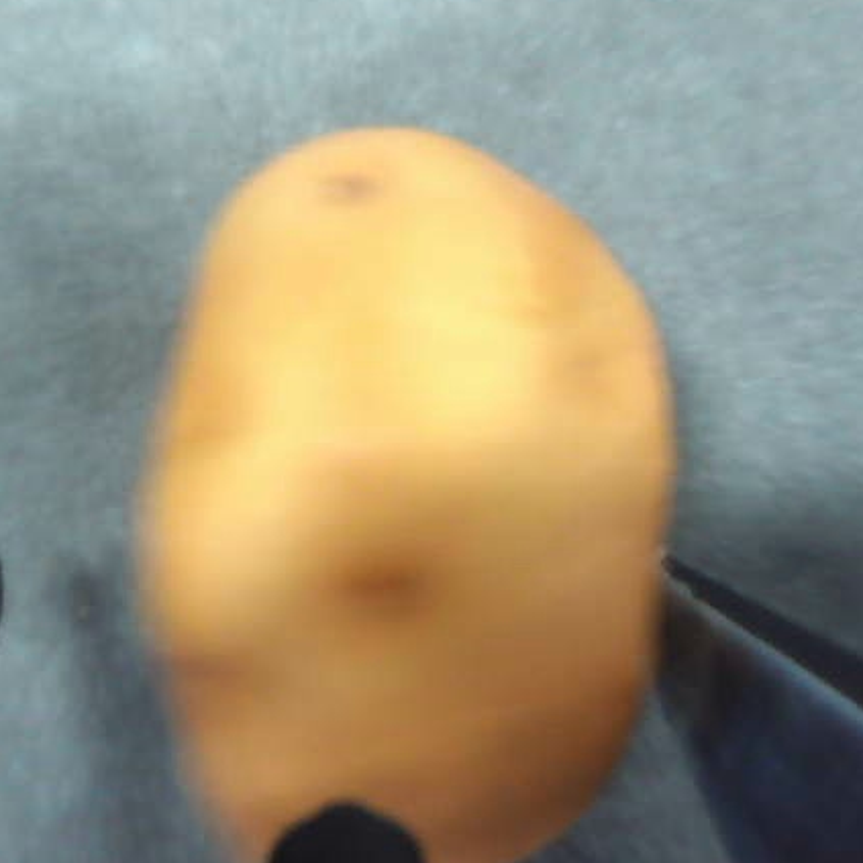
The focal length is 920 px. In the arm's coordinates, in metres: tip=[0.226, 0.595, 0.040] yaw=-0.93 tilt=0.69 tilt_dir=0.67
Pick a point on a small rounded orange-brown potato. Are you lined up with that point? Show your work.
Small rounded orange-brown potato: at (407, 490)
Where the gripper would land, going straight down: (342, 611)
Offset right in the image ~ 0.007 m
Offset up in the image ~ 0.009 m
Image right, in the arm's axes = (cos(yaw), sin(yaw)) = (cos(-0.93), sin(-0.93)) = (0.598, -0.802)
Image up, in the arm's axes = (-sin(yaw), cos(yaw)) = (0.802, 0.598)
Move = offset right * image right + offset up * image up = 0.007 * (0.598, -0.802) + 0.009 * (0.802, 0.598) = (0.011, 0.000) m
Goal = tip + move = (0.226, 0.595) + (0.011, 0.000) = (0.237, 0.595) m
Distance to move = sqrt(0.011**2 + 0.000**2) = 0.011 m
Lined up (within 0.02 m)? 0.011 < 0.02, so yes
